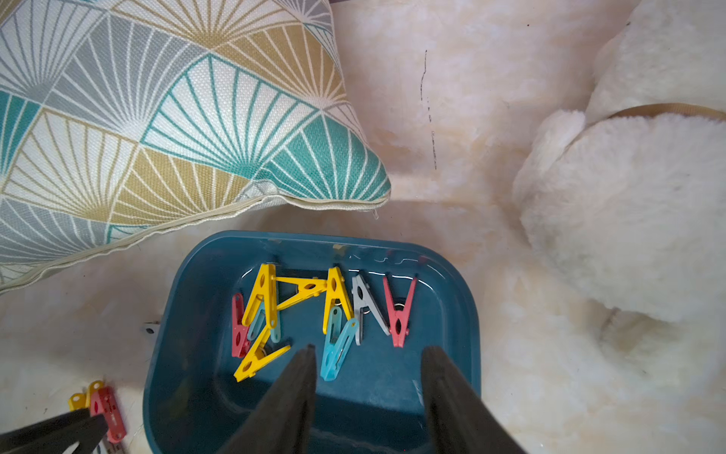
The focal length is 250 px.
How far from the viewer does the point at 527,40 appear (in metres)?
0.284

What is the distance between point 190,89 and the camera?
0.160 meters

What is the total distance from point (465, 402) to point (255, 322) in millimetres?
235

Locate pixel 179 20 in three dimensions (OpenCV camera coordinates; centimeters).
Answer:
(-12.2, -12.3, 16.5)

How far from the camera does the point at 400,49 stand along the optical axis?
316 millimetres

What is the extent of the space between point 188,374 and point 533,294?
0.307 meters

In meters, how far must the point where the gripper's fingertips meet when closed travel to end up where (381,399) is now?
0.154

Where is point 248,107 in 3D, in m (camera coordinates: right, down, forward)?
(-0.074, -0.068, 0.160)

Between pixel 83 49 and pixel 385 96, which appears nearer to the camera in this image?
pixel 83 49

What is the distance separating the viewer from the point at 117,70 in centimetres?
16.5

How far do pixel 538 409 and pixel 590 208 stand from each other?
154 millimetres

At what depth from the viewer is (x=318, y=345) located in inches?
9.46

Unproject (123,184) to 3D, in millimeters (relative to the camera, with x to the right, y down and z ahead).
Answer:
(-178, -26, 186)

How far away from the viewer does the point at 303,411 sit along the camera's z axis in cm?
8.0

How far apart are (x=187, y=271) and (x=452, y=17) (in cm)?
39.4

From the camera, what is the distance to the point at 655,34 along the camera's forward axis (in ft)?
0.503

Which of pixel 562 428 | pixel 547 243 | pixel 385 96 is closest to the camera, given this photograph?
pixel 547 243

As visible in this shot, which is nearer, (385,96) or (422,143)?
(422,143)

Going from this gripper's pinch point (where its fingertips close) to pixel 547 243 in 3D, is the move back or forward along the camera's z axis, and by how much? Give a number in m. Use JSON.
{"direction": "forward", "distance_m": 0.063}

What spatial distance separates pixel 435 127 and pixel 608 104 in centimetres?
14.0

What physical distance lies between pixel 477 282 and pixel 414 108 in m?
0.188

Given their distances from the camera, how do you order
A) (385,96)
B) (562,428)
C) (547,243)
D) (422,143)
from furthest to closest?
1. (385,96)
2. (422,143)
3. (562,428)
4. (547,243)

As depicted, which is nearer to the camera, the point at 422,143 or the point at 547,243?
the point at 547,243

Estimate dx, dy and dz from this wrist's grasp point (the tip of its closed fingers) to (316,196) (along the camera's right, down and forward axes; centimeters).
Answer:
(-3.6, -6.9, 9.1)

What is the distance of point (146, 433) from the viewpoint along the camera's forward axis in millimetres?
187

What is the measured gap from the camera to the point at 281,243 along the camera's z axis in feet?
0.731

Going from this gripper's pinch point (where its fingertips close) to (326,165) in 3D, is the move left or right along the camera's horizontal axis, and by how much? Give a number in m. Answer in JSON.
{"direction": "left", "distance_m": 0.026}
